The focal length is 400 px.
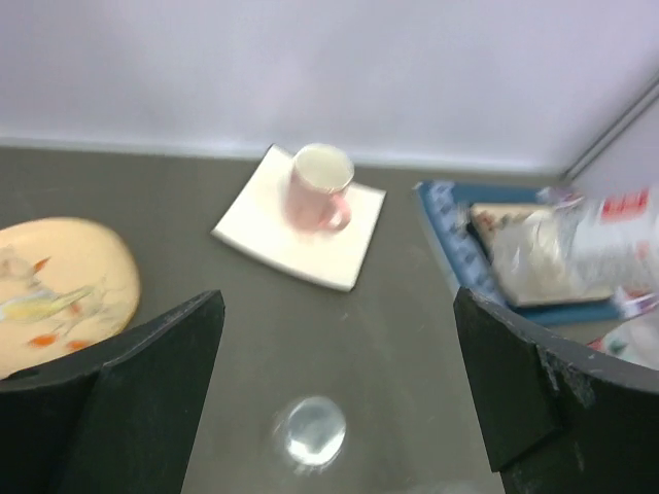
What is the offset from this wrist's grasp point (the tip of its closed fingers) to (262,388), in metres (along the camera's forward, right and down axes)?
(0.328, -0.087, 0.148)

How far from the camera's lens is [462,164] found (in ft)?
2.756

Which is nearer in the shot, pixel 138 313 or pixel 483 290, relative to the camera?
pixel 138 313

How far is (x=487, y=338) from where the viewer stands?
0.382ft

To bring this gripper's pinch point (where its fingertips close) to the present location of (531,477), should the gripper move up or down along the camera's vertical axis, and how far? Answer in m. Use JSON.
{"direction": "down", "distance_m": 0.033}

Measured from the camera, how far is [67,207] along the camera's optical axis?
1.797 feet

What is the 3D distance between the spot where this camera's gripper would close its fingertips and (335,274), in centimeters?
42.7

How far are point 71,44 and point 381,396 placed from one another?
0.606 metres

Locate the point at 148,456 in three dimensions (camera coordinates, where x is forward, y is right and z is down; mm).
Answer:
(94, -44, 49)

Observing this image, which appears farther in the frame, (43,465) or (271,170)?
(271,170)

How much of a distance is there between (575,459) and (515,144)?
895mm

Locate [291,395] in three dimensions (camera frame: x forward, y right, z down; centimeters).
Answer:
(48.1, -5.1, 17.7)

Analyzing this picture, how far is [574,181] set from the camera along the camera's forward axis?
0.942 m

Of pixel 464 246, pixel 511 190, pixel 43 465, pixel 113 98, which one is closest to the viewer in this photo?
pixel 43 465

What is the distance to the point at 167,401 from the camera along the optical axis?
0.341 feet

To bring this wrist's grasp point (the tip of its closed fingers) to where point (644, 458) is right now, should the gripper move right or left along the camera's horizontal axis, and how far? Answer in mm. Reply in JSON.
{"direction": "right", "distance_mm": 44}

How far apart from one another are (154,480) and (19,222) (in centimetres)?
56.5

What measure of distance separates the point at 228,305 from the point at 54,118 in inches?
15.55

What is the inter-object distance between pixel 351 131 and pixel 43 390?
716mm

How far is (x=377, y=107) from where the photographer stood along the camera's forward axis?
0.702 m

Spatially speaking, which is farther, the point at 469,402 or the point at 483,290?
the point at 483,290

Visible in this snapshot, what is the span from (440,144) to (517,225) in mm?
224

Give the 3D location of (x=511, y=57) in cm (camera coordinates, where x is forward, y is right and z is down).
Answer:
(67.1, 29.7, -32.1)

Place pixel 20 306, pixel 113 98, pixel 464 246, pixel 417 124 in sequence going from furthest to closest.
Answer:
pixel 417 124 → pixel 464 246 → pixel 113 98 → pixel 20 306

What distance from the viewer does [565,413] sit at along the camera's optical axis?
7.5 cm

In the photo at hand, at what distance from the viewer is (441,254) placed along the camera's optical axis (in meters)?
0.670

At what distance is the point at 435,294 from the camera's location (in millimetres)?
619
